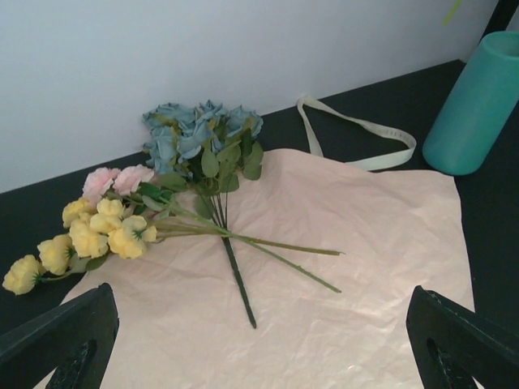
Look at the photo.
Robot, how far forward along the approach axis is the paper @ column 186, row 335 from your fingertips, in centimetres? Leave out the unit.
22.3
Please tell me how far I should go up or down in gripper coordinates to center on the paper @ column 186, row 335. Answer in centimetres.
down 27.4
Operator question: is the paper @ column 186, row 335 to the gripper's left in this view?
yes
